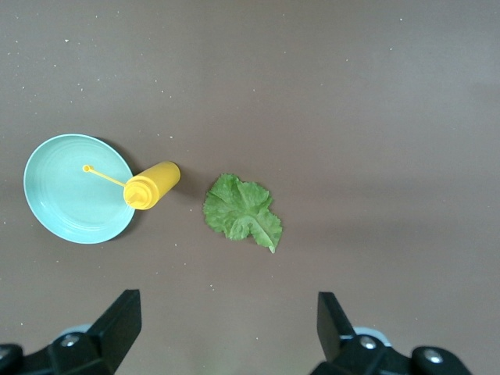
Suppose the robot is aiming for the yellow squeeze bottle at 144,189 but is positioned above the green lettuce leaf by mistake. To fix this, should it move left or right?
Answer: left
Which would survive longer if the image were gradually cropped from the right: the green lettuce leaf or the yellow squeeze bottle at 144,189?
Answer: the yellow squeeze bottle
